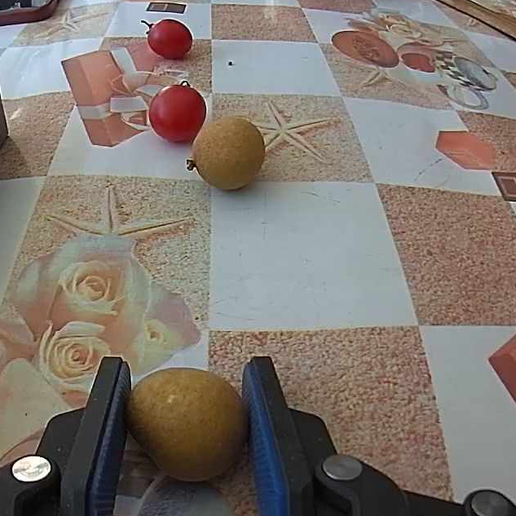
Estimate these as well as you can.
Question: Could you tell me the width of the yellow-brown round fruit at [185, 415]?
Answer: 0.023 m

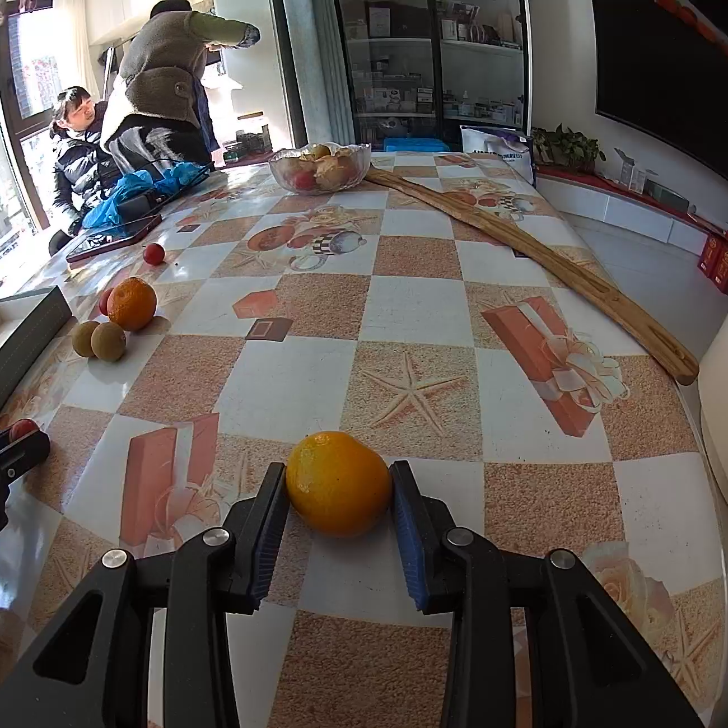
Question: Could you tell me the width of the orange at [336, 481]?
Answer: 0.035 m

